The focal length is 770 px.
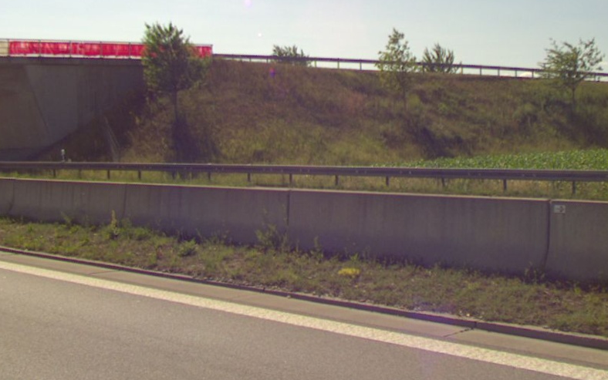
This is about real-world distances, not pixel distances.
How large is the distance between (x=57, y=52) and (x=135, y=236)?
42.4 m

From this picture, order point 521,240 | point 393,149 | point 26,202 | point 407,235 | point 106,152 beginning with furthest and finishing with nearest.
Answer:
point 393,149 > point 106,152 > point 26,202 > point 407,235 > point 521,240

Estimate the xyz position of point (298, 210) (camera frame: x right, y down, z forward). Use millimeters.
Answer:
(-74, 252, 9911)

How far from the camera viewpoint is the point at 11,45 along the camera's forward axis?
49249 mm

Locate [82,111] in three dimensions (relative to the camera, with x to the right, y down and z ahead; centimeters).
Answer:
(-1489, -517, 5124)

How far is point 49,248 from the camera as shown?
460 inches

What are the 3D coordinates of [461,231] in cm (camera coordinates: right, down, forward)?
(171, 44, 846)

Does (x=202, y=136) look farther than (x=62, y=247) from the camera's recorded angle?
Yes

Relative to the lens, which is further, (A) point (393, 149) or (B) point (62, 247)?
(A) point (393, 149)

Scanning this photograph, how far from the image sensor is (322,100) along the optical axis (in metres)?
53.7

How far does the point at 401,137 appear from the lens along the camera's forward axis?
172 ft

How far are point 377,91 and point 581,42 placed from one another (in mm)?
18134

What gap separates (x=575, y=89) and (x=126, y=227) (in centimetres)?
5758

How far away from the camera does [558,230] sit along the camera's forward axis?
7.78m

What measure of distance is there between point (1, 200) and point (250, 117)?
112 feet

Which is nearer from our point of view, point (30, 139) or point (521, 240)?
point (521, 240)

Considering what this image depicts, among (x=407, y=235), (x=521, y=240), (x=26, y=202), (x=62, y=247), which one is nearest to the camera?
(x=521, y=240)

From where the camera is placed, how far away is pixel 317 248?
9.49 metres

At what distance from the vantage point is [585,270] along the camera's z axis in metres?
7.43

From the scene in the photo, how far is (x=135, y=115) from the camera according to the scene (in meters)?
48.2

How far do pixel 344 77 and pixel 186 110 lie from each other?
14.9 meters

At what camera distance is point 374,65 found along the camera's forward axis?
201ft

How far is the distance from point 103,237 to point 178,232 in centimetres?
145
